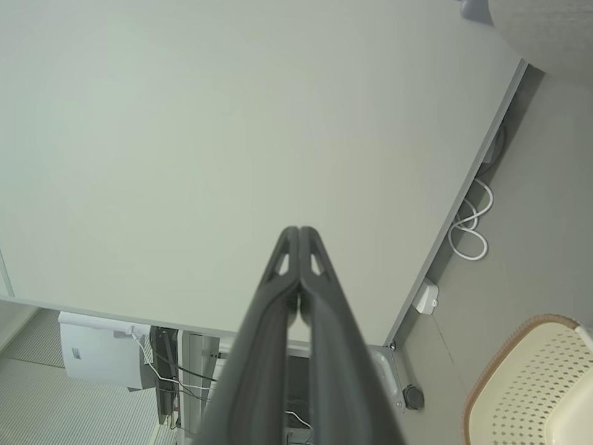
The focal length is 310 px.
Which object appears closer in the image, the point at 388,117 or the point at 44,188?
the point at 388,117

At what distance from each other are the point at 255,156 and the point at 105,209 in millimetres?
397

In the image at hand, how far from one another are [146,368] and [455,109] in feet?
4.161

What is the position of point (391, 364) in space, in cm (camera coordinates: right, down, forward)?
(29.8, 44.4, 93.7)

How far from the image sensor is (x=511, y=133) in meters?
0.683

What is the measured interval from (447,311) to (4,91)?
1.158 metres

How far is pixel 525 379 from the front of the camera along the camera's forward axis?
444 millimetres

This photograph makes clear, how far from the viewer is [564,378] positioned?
43.4 cm

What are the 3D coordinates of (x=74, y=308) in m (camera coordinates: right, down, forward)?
(-0.674, 0.262, 0.912)

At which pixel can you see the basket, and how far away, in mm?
[558, 383], 441 mm

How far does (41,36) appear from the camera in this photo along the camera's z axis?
21.76 inches

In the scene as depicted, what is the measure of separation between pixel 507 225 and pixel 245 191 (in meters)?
0.600

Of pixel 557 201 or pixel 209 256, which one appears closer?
pixel 557 201

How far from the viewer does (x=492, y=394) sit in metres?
0.462

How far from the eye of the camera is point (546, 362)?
424mm

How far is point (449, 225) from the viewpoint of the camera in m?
0.766

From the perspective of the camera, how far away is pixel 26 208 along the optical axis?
737 millimetres
